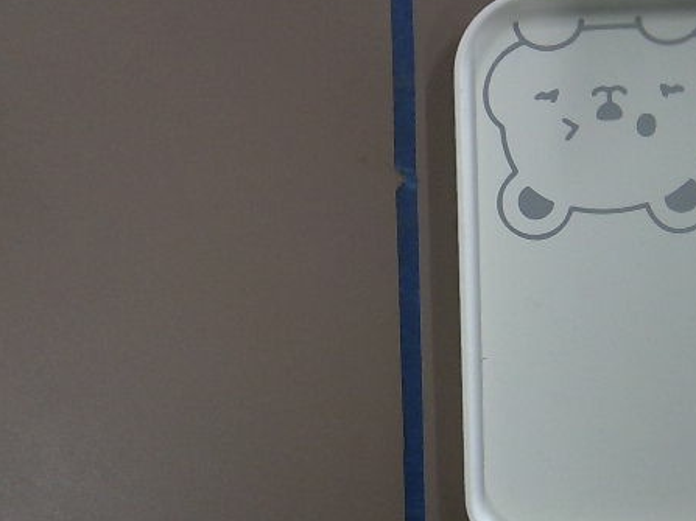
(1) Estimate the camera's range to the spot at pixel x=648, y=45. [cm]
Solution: 33.1
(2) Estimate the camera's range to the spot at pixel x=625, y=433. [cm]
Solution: 35.3
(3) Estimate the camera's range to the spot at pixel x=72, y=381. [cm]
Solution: 34.9
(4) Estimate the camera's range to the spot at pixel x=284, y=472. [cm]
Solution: 35.6
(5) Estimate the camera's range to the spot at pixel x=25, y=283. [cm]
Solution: 34.3
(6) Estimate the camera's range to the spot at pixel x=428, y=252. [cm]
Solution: 34.3
